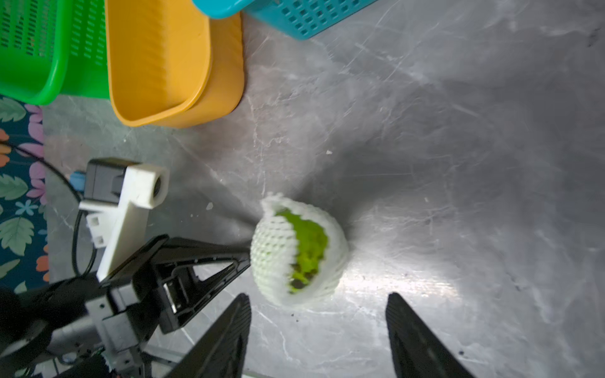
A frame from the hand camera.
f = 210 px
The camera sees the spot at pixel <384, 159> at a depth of 20.1 centimeters.
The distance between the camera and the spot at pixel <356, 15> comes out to 21.0 centimeters.
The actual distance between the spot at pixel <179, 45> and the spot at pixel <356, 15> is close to 25.4 centimeters.
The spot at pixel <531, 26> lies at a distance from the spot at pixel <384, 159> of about 13.9 centimeters.
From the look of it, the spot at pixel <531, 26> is 16.0 centimeters from the camera.
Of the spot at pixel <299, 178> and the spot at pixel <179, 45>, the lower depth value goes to the spot at pixel <299, 178>.
